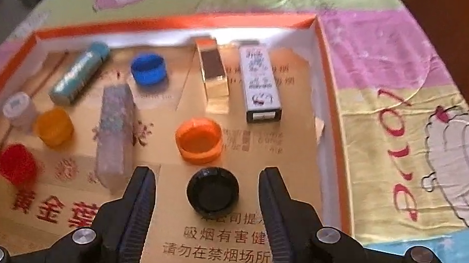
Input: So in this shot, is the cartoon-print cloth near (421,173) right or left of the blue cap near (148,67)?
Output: Right
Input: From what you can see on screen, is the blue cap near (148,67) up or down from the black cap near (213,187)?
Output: Up
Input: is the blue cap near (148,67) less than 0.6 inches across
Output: No
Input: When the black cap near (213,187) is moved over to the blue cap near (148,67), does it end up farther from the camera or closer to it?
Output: Farther
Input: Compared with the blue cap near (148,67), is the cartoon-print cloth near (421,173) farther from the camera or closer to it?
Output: Closer
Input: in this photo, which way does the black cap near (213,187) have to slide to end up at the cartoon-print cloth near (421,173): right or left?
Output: Right
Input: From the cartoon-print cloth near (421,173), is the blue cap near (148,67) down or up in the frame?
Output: Up
